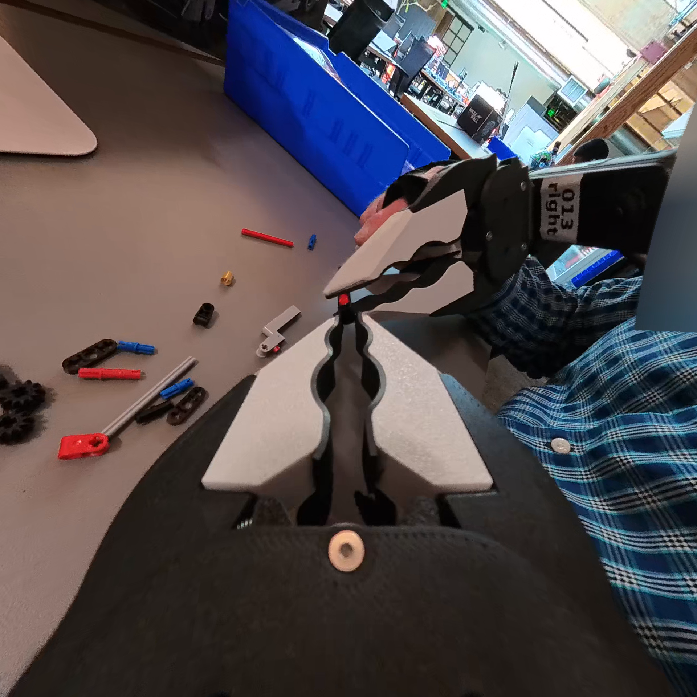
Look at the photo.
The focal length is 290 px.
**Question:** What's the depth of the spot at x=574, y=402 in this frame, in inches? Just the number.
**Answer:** 9.8

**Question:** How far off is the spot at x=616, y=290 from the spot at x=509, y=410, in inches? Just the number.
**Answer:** 7.8

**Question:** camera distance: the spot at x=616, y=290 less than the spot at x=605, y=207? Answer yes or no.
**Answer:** no

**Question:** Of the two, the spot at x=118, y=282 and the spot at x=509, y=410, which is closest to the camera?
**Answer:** spot at x=118, y=282

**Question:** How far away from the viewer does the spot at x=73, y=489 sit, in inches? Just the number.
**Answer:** 4.6

